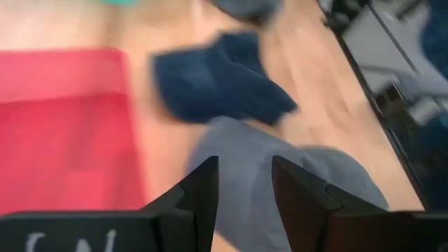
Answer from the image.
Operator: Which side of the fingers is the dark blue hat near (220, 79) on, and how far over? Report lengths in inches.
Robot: Probably 0.7 inches left.
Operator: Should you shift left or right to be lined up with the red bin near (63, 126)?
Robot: left
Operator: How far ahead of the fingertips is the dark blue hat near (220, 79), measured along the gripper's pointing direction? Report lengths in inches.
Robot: 8.5 inches ahead.
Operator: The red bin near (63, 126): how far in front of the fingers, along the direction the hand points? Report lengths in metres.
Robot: About 0.154 metres, forward only.
